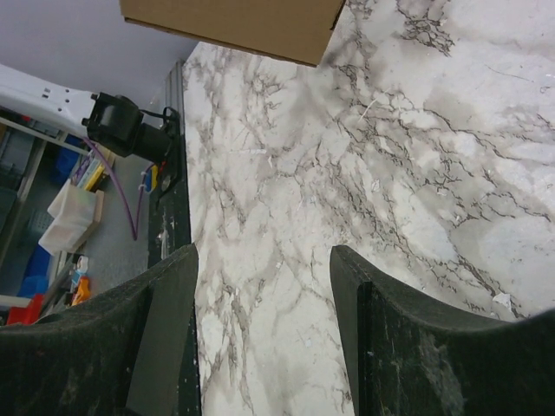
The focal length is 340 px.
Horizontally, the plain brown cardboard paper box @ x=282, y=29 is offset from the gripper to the right.
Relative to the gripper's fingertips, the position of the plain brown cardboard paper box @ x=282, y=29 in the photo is higher.
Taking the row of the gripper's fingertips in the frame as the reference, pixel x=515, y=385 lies below it.
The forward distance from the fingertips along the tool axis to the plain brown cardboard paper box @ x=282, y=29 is 256 mm.
